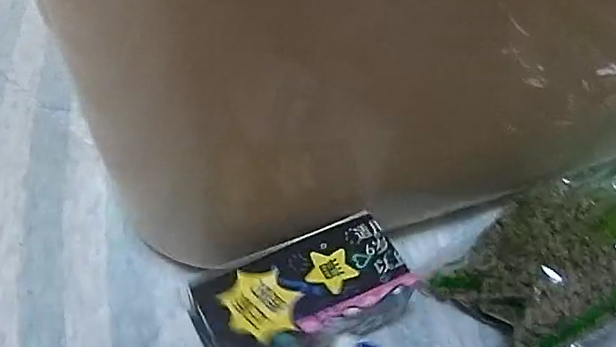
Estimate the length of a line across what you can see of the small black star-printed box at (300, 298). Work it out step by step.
Actual size ≈ 5.1 cm
Endpoints: (201, 341), (400, 255)
Size in pixels = sqrt((400 - 201)^2 + (341 - 255)^2) = 217 px
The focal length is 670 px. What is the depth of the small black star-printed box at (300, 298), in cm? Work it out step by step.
Depth = focal length * actual size / size in pixels = 670 * 5.1 / 217 = 15.7 cm
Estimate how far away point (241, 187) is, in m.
0.140
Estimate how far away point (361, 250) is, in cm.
15.9
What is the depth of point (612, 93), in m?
0.160
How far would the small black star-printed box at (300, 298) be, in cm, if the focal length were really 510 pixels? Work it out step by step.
Depth = focal length * actual size / size in pixels = 510 * 5.1 / 217 = 12.0 cm
